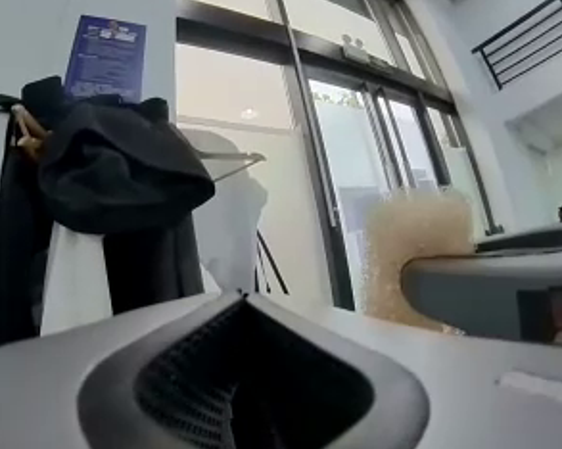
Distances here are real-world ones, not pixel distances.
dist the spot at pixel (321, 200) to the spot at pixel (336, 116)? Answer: 2.5 feet
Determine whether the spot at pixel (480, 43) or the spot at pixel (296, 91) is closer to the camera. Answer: the spot at pixel (296, 91)
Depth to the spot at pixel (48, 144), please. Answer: 1.5 feet
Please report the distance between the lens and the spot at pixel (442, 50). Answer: 11.3 feet
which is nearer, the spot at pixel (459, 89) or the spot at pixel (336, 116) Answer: the spot at pixel (336, 116)
